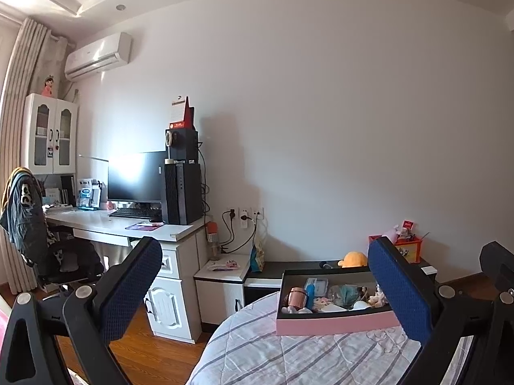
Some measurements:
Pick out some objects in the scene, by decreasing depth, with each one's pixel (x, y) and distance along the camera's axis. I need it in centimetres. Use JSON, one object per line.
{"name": "white air conditioner", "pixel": [110, 52], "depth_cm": 172.7}
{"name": "computer monitor", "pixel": [137, 177], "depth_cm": 164.3}
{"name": "black keyboard", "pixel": [127, 212], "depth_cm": 164.0}
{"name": "red desk calendar", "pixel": [180, 116], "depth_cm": 150.1}
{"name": "black computer tower", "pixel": [188, 182], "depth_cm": 145.9}
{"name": "black computer tower", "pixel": [170, 210], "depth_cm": 140.0}
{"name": "orange plush toy", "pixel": [352, 259], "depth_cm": 132.4}
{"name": "pink cup", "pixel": [297, 298], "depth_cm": 50.1}
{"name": "pink storage box", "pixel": [371, 318], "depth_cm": 40.7}

